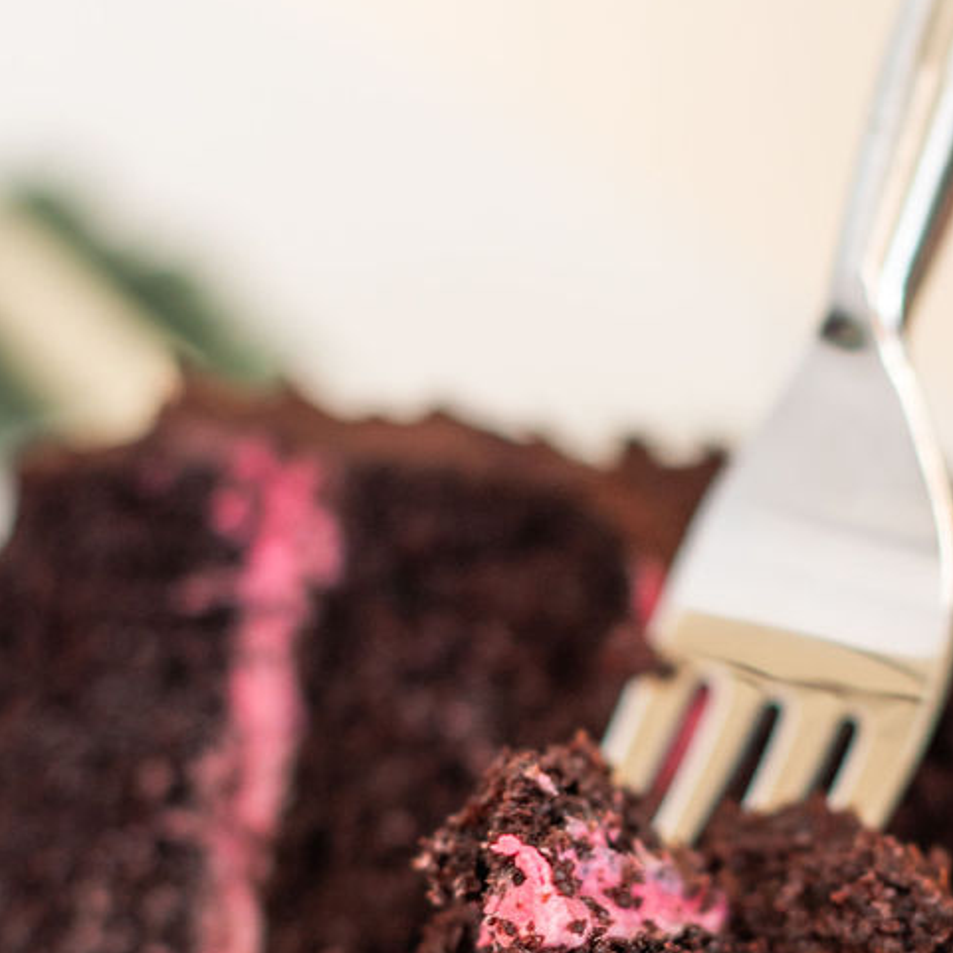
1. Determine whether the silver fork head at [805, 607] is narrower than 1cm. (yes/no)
no
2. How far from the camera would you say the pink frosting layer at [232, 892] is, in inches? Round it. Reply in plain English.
The distance between the lens and the pink frosting layer at [232, 892] is 10in.
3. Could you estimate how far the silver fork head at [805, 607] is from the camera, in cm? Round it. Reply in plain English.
From where the picture was taken, the silver fork head at [805, 607] is about 25cm away.
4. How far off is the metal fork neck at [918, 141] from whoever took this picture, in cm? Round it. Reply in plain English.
The camera is separated from the metal fork neck at [918, 141] by 25cm.
